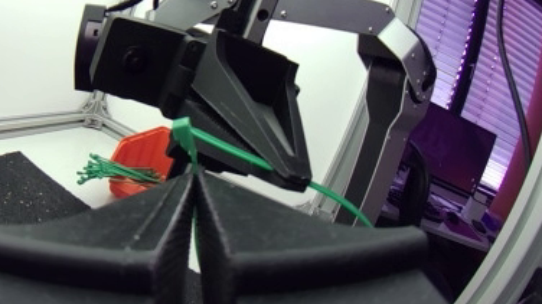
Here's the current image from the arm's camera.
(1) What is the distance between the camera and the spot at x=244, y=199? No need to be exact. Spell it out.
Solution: Eight centimetres
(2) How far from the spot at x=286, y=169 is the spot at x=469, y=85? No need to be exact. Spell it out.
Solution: Two hundred sixty-two centimetres
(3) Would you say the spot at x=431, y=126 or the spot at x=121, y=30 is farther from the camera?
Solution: The spot at x=431, y=126
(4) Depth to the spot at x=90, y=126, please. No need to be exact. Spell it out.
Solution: Eighty-six centimetres
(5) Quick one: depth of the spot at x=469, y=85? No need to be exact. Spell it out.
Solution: Two hundred seventeen centimetres
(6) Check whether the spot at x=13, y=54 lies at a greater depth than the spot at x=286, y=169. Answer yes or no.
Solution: Yes
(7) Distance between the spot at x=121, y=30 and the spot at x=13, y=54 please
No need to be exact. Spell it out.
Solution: Sixty-three centimetres
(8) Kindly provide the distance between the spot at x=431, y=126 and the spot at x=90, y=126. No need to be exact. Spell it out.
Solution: One hundred sixty-nine centimetres
